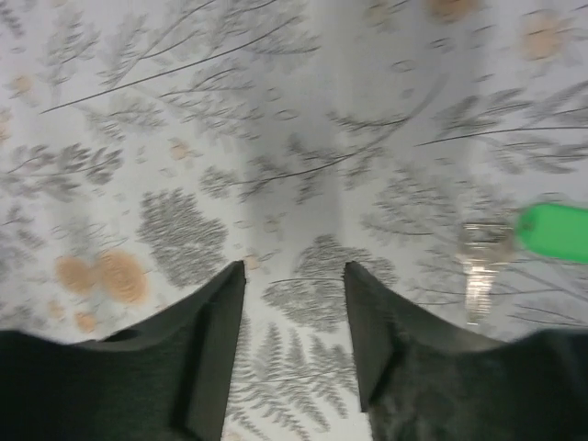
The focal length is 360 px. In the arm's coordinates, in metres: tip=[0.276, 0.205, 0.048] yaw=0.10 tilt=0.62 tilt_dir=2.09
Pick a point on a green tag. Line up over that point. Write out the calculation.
Green tag: at (552, 230)
Going straight down, the gripper lands at: (319, 236)
Gap right in the picture ≈ 0.104 m
Gap up in the picture ≈ 0.014 m
Picture right, in the arm's axes = (cos(yaw), sin(yaw)) = (cos(0.10), sin(0.10)) = (0.995, 0.100)
Picture up, in the arm's axes = (-sin(yaw), cos(yaw)) = (-0.100, 0.995)
Move = gap right · picture right + gap up · picture up = 0.104 · (0.995, 0.100) + 0.014 · (-0.100, 0.995) = (0.102, 0.024) m
Target = tip + move = (0.276, 0.205) + (0.102, 0.024) = (0.378, 0.229) m
Length of the move = √(0.102² + 0.024²) = 0.105 m
Lined up to begin with (within 0.02 m)? 0.105 ≥ 0.02, so no
